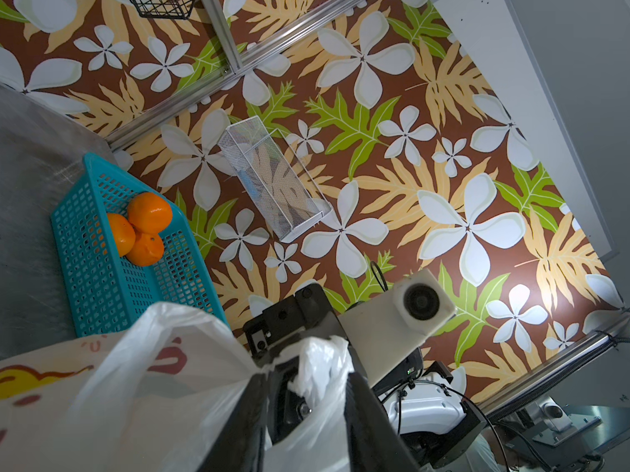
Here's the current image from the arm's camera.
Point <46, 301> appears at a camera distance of 34 centimeters.
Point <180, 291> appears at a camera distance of 57 centimeters.
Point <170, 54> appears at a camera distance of 62 centimeters.
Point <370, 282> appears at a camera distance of 72 centimeters.
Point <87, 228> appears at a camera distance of 37 centimeters.
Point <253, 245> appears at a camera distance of 73 centimeters.
